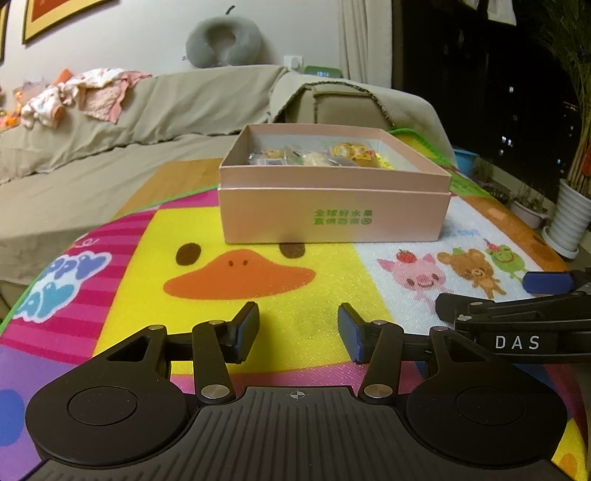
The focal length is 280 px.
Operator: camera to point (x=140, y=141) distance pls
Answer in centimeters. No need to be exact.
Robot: 90
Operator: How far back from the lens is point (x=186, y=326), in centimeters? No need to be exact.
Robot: 15
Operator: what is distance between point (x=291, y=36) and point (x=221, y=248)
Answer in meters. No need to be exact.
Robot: 1.21
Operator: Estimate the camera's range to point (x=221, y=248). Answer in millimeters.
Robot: 223
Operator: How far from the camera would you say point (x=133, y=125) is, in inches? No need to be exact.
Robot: 34
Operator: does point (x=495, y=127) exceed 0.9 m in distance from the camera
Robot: yes
